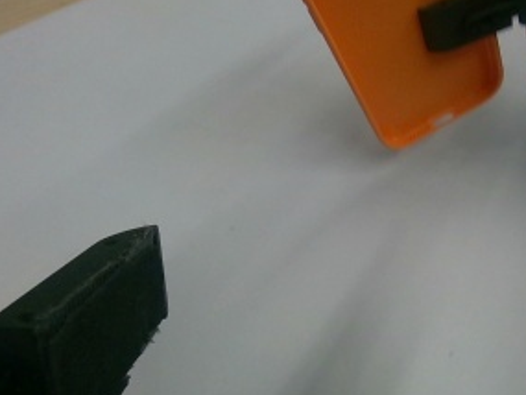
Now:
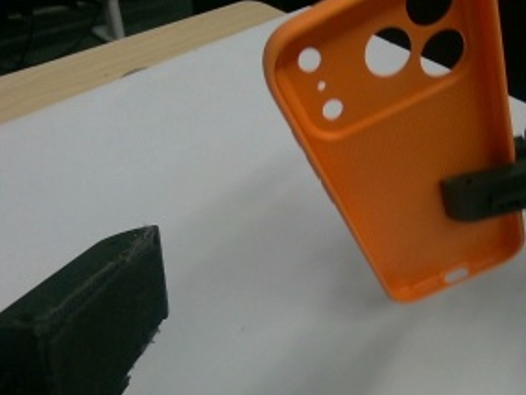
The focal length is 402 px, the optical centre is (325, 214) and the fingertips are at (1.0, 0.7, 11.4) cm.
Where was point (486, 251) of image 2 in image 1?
[468, 92]
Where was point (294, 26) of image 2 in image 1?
out of view
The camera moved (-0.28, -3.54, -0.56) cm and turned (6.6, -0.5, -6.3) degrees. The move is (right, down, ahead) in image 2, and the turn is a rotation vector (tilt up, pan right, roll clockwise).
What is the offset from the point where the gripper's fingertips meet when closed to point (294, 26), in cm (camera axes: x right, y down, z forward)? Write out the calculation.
Same point in image 1: out of view, so can't triangulate
Depth: about 12.3 cm
Right of the camera = (x - centre x) * depth / focal length = (294 - 325) * 12.3 / 402 = -0.9 cm
Down from the camera = (y - centre y) * depth / focal length = (26 - 214) * 12.3 / 402 = -5.8 cm
From the fingertips = (right, down, depth) - fingertips = (-0.9, -5.8, 12.3) - (1.0, 0.7, 11.4) = (-1.9, -6.5, 0.9) cm
Would the fingertips close on that exact spot? no
